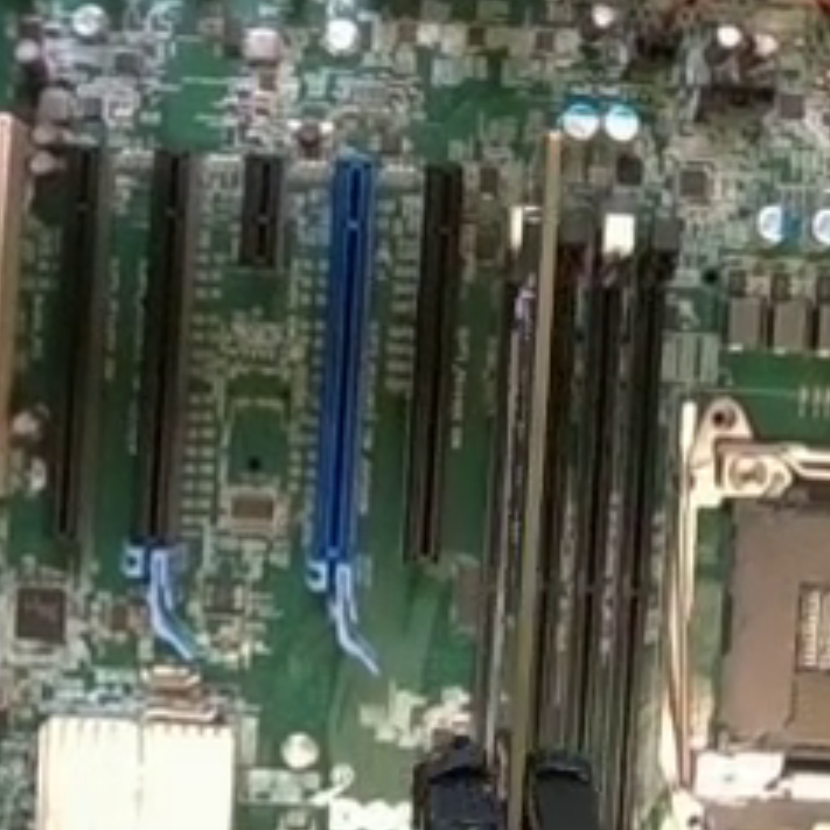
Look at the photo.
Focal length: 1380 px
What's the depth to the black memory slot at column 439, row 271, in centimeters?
30.8 centimeters.
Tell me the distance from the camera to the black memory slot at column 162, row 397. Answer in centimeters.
30.9 centimeters.
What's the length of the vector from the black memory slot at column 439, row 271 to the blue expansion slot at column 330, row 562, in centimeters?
6.9 centimeters.
